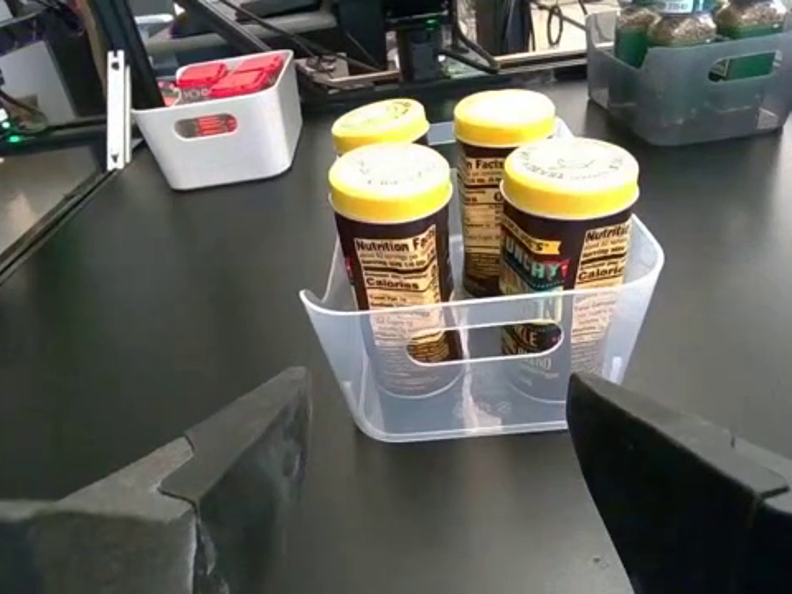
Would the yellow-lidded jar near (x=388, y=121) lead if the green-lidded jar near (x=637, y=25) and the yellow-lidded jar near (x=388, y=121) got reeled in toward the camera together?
yes

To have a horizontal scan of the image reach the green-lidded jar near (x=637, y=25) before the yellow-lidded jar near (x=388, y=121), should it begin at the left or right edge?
right

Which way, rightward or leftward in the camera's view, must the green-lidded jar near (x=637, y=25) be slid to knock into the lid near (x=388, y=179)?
leftward

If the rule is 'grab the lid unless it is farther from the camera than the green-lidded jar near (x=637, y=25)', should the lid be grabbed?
yes

